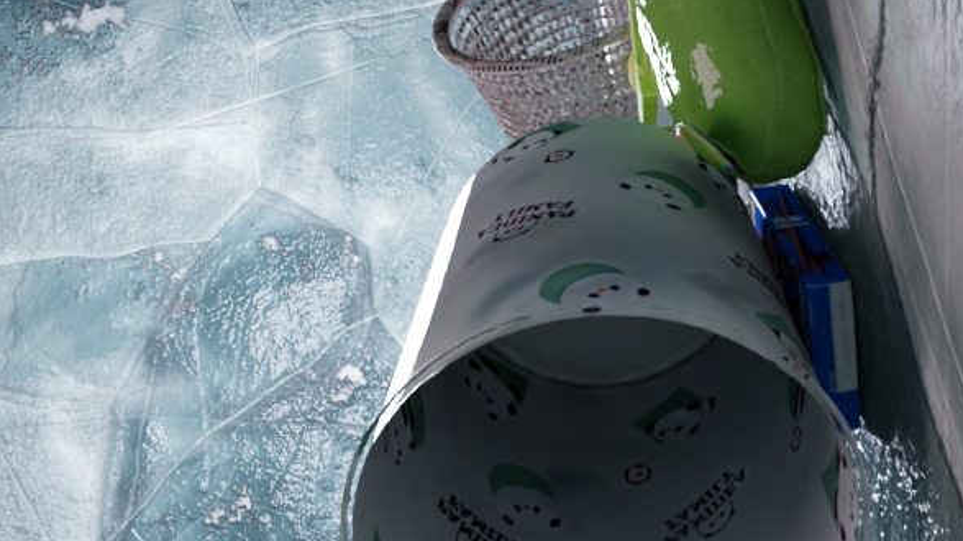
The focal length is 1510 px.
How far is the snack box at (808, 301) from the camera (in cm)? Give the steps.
Opposite edges: (762, 186), (860, 426)
Real span ≈ 14.5 cm
Apparent span = √((860 - 762)² + (426 - 186)²) = 259 px
Distance = focal length × real span / apparent span = 1510 × 14.5 / 259 = 84.5 cm
